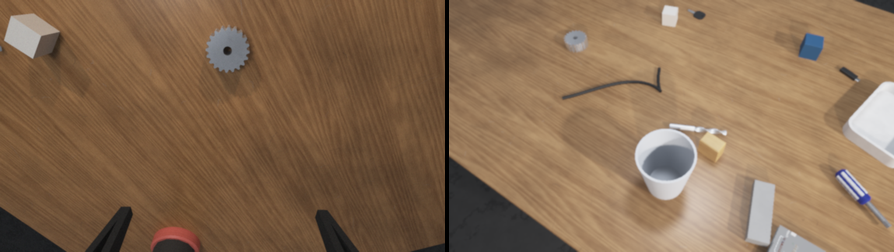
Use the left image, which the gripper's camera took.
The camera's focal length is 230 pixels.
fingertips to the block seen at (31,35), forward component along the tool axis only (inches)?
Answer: 7.2 in.
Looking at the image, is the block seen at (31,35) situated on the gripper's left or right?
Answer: Left.
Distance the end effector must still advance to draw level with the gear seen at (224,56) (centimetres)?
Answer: 18.6 cm.
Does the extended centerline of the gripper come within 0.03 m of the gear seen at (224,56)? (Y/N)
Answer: Y.
